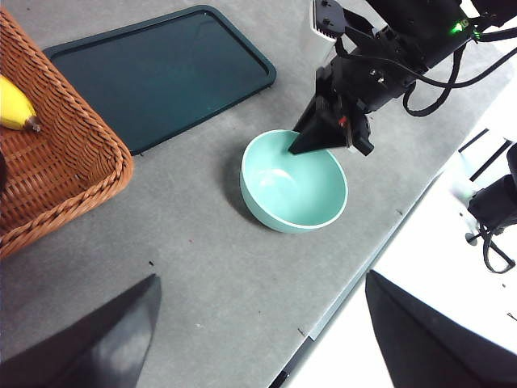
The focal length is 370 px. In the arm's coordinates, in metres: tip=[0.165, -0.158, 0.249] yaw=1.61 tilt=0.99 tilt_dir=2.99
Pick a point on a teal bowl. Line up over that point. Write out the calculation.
Teal bowl: pixel (295, 193)
Where the gripper would land: (189, 383)
Error right in the picture: about 0.102 m
Error up in the picture: about 0.205 m
Picture right, in the arm's axes = (cos(yaw), sin(yaw)) = (cos(1.61), sin(1.61)) = (-0.039, 0.999)
Picture up, in the arm's axes = (-sin(yaw), cos(yaw)) = (-0.999, -0.039)
Move = error right * picture right + error up * picture up = 0.102 * (-0.039, 0.999) + 0.205 * (-0.999, -0.039) = (-0.209, 0.094) m
Goal = tip + move = (0.165, -0.158) + (-0.209, 0.094) = (-0.044, -0.064) m
Length of the move = sqrt((-0.209)^2 + 0.094^2) = 0.229 m
Lined up before moving (within 0.02 m)? 0.229 >= 0.02, so no
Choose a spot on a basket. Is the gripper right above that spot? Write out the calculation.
Basket: pixel (65, 169)
Where the gripper would land: (189, 383)
Error right in the picture: about -0.138 m
Error up in the picture: about 0.175 m
Picture right, in the arm's axes = (cos(yaw), sin(yaw)) = (cos(1.61), sin(1.61)) = (-0.039, 0.999)
Picture up, in the arm's axes = (-sin(yaw), cos(yaw)) = (-0.999, -0.039)
Move = error right * picture right + error up * picture up = -0.138 * (-0.039, 0.999) + 0.175 * (-0.999, -0.039) = (-0.169, -0.145) m
Goal = tip + move = (0.165, -0.158) + (-0.169, -0.145) = (-0.004, -0.303) m
Length of the move = sqrt((-0.169)^2 + (-0.145)^2) = 0.223 m
Lined up (within 0.02 m)? 0.223 >= 0.02, so no
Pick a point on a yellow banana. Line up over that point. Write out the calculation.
Yellow banana: pixel (18, 116)
Where the gripper would land: (189, 383)
Error right in the picture: about -0.177 m
Error up in the picture: about 0.197 m
Picture right, in the arm's axes = (cos(yaw), sin(yaw)) = (cos(1.61), sin(1.61)) = (-0.039, 0.999)
Picture up, in the arm's axes = (-sin(yaw), cos(yaw)) = (-0.999, -0.039)
Move = error right * picture right + error up * picture up = -0.177 * (-0.039, 0.999) + 0.197 * (-0.999, -0.039) = (-0.190, -0.185) m
Goal = tip + move = (0.165, -0.158) + (-0.190, -0.185) = (-0.025, -0.343) m
Length of the move = sqrt((-0.190)^2 + (-0.185)^2) = 0.265 m
Lined up before moving (within 0.02 m)? 0.265 >= 0.02, so no
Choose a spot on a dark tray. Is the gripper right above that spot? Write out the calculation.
Dark tray: pixel (157, 76)
Where the gripper would land: (189, 383)
Error right in the picture: about -0.079 m
Error up in the picture: about 0.333 m
Picture right, in the arm's axes = (cos(yaw), sin(yaw)) = (cos(1.61), sin(1.61)) = (-0.039, 0.999)
Picture up, in the arm's axes = (-sin(yaw), cos(yaw)) = (-0.999, -0.039)
Move = error right * picture right + error up * picture up = -0.079 * (-0.039, 0.999) + 0.333 * (-0.999, -0.039) = (-0.330, -0.092) m
Goal = tip + move = (0.165, -0.158) + (-0.330, -0.092) = (-0.165, -0.250) m
Length of the move = sqrt((-0.330)^2 + (-0.092)^2) = 0.343 m
Lined up (within 0.02 m)? 0.343 >= 0.02, so no
